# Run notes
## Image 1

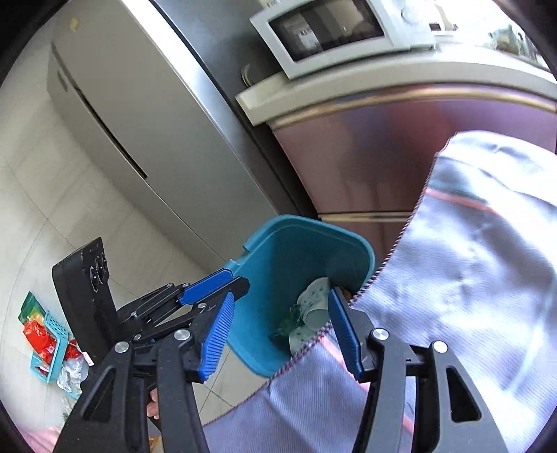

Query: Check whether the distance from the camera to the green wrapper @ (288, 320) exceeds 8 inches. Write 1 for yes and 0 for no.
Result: 1
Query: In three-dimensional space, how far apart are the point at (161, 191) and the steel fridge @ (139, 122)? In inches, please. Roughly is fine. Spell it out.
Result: Thirteen inches.
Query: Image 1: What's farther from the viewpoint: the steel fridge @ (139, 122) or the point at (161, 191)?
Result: The point at (161, 191).
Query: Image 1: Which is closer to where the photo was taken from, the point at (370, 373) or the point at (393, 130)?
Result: The point at (370, 373).
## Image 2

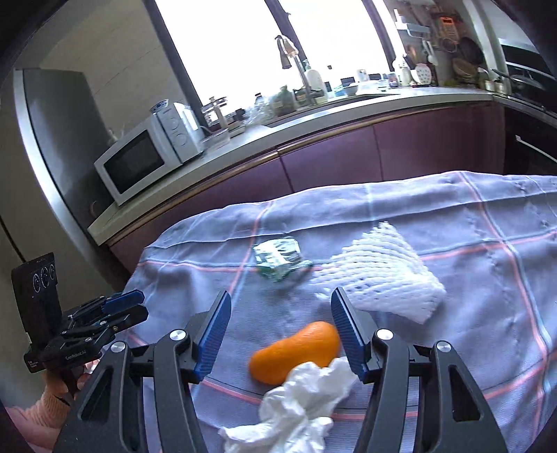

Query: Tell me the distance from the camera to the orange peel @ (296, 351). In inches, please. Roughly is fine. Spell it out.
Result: Six inches.
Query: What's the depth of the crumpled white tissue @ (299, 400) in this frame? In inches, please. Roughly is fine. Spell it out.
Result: Four inches.
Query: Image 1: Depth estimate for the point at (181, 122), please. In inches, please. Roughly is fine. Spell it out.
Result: Seventeen inches.
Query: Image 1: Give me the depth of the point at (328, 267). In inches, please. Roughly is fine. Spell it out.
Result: Fourteen inches.
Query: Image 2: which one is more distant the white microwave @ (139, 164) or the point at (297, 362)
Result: The white microwave @ (139, 164).
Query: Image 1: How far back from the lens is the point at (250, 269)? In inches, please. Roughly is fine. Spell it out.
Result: Thirteen inches.
